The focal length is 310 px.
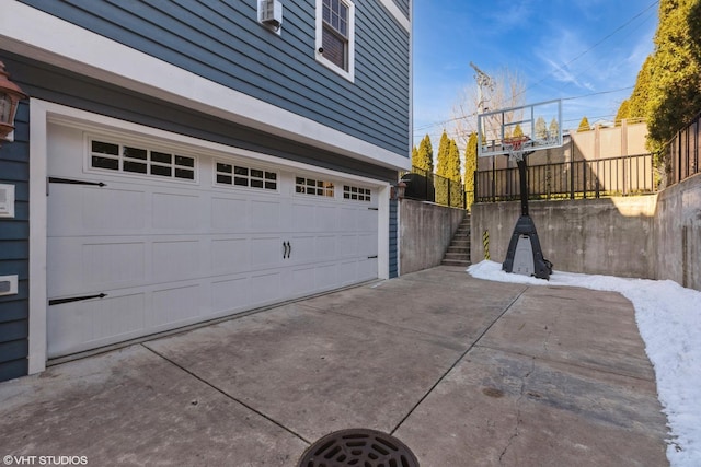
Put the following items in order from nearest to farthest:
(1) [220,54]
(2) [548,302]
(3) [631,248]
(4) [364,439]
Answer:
1. (4) [364,439]
2. (1) [220,54]
3. (2) [548,302]
4. (3) [631,248]

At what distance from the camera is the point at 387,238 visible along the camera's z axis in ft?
22.5

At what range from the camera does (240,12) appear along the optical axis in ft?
12.0

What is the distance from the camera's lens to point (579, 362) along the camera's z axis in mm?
2787

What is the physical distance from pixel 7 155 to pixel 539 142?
8183 mm

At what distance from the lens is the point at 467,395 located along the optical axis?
7.31 feet

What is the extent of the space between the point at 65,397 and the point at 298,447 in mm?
1735

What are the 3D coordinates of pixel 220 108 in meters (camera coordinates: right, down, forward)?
(-1.43, -1.38, 3.47)

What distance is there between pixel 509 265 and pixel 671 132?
12.1ft

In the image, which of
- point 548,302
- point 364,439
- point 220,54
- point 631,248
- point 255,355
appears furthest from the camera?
point 631,248

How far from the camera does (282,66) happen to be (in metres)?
4.17

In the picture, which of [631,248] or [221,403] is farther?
[631,248]

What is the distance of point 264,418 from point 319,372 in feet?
2.24

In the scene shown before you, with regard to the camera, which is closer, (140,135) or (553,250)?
(140,135)

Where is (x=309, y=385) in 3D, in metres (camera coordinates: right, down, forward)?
(-0.31, 1.14, 2.37)

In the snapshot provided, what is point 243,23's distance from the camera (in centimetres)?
371

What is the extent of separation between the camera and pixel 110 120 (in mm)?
2863

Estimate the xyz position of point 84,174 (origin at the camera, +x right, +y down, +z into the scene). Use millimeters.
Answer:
(-2433, -542, 2883)

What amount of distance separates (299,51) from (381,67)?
243 cm

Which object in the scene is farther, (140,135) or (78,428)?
(140,135)

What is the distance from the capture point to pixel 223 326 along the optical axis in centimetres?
369

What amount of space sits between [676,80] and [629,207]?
9.37 feet

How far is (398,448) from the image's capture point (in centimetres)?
167
